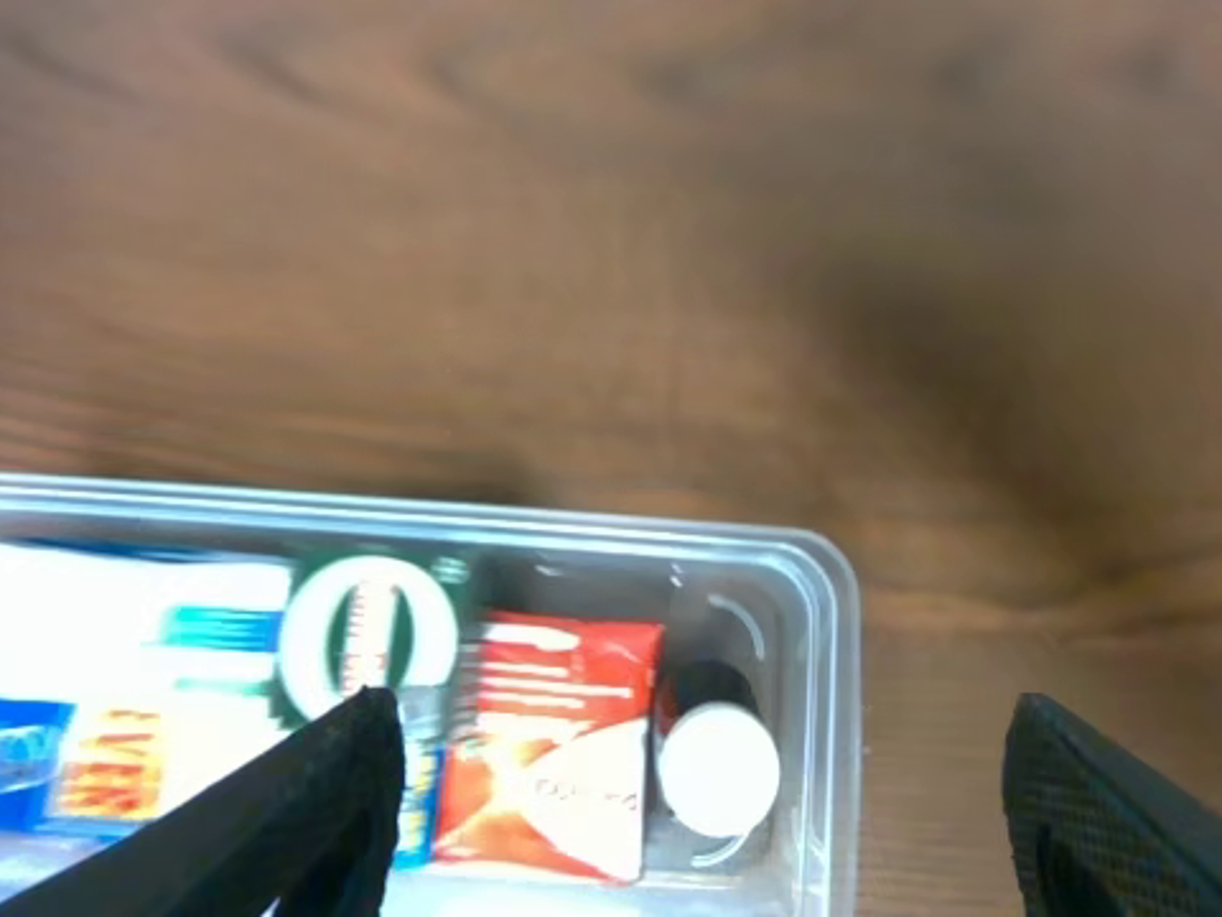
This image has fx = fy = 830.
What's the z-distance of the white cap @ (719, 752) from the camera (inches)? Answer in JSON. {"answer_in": 8.4}
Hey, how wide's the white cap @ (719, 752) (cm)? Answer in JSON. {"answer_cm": 3.2}
